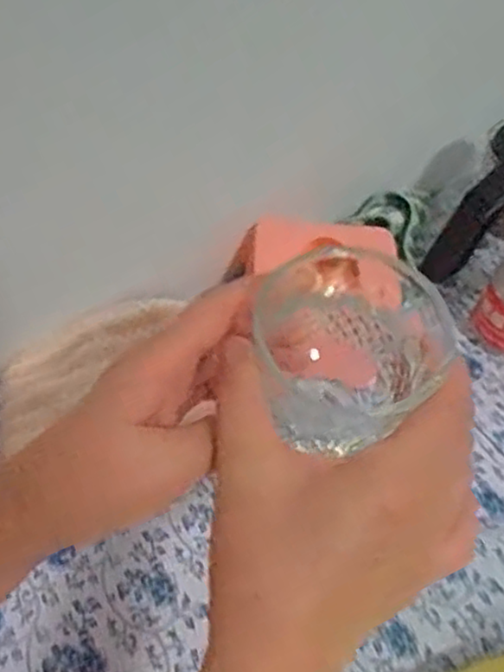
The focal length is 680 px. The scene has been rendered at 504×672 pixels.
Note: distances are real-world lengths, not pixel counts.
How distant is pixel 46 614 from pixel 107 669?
0.05m

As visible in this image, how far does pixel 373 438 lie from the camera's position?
8.97 inches

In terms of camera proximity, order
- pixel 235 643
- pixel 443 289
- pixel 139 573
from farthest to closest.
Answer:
1. pixel 443 289
2. pixel 139 573
3. pixel 235 643

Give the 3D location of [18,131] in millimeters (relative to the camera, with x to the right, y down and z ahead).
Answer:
(-137, -120, 383)

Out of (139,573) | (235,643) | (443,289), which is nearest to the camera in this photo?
(235,643)

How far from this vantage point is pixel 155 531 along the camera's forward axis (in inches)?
18.07

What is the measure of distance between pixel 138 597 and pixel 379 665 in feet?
0.50

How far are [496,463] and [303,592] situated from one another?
1.114ft

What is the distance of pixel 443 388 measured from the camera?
0.763 feet

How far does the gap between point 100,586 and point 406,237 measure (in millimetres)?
363

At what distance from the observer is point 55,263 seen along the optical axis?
525mm

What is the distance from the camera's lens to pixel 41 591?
0.43 metres

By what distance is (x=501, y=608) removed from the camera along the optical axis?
457mm

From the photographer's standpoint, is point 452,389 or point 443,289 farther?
point 443,289

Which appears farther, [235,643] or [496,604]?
[496,604]

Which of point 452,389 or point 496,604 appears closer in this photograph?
point 452,389

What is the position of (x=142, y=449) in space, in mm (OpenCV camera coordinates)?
(-39, 39, 235)

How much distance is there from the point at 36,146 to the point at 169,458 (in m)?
0.26

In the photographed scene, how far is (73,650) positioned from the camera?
41.2cm

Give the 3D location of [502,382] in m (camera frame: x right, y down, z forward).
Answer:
(0.197, 0.036, 0.566)

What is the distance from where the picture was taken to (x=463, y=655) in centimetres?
43.9

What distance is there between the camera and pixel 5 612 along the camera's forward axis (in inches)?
16.49

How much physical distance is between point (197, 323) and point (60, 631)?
267mm
